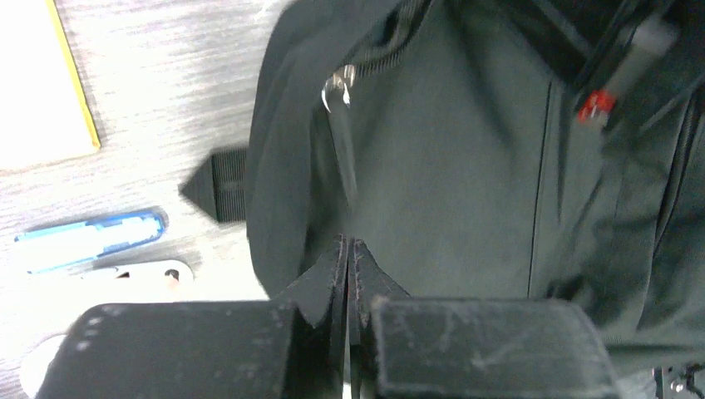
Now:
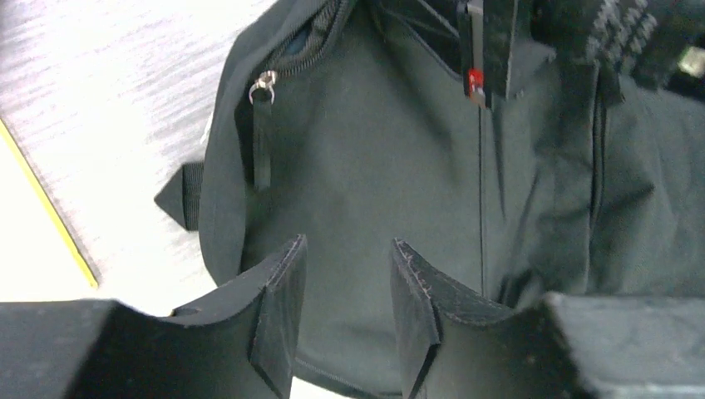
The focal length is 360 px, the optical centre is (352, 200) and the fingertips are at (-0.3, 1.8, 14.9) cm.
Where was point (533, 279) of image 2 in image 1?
[584, 287]
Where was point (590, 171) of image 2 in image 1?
[665, 179]
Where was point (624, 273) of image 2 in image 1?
[690, 289]
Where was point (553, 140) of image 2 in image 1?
[627, 143]
